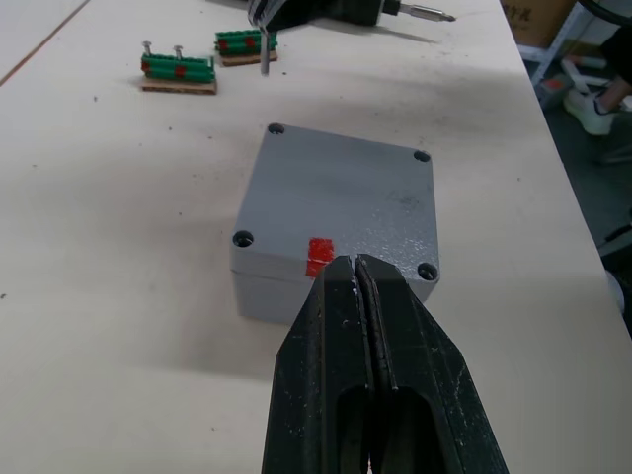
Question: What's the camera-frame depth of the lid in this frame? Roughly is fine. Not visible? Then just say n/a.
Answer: approx. 0.16 meters

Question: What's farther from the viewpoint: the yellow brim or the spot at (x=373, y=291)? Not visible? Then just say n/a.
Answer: n/a

